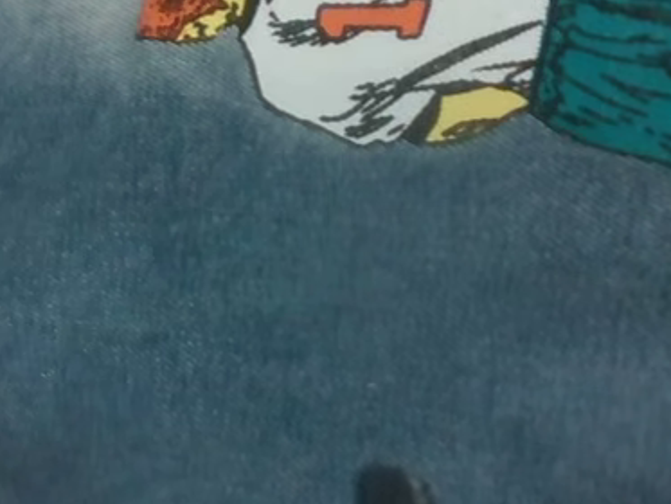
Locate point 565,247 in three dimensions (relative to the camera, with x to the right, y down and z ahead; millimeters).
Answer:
(37, -1, 178)

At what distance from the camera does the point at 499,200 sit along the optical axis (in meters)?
0.18

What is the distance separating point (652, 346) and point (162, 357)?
0.268 feet

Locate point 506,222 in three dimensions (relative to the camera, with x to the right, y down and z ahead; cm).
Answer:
(2.8, -0.5, 18.1)

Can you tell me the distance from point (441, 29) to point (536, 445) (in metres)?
0.07

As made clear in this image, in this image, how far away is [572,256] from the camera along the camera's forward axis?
0.18m

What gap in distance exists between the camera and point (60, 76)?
0.21 metres

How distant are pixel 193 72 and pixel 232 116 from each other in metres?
0.01

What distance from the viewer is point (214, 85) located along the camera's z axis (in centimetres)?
19.8

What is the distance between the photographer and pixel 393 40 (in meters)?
0.19

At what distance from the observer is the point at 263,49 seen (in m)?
0.20

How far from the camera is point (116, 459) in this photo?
0.636 feet

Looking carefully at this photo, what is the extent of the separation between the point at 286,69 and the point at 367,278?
0.04m

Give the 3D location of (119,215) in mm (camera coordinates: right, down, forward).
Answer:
(-40, -7, 199)

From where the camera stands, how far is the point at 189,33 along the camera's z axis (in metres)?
0.20

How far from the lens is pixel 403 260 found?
18.5 centimetres

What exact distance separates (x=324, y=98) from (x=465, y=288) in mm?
42
